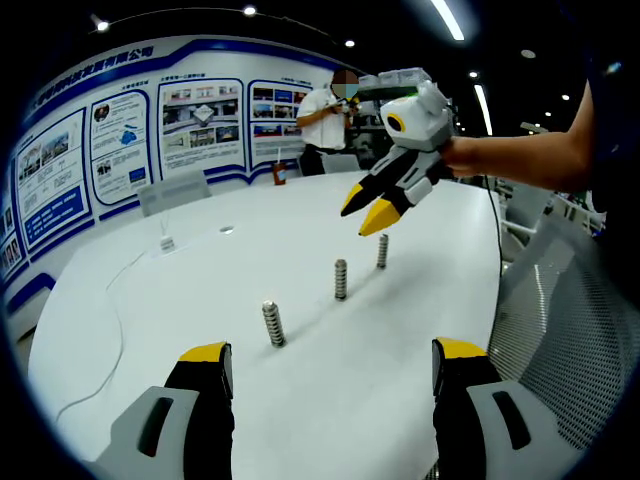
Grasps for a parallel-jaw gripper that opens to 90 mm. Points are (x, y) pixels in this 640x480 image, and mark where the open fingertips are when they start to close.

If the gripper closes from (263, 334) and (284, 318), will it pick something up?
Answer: Yes

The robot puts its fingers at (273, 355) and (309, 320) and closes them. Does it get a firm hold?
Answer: No

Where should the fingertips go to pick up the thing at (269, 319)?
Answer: [[251, 326], [297, 326]]

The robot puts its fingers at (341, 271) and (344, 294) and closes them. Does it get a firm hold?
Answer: Yes

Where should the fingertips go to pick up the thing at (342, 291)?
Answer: [[318, 279], [363, 284]]

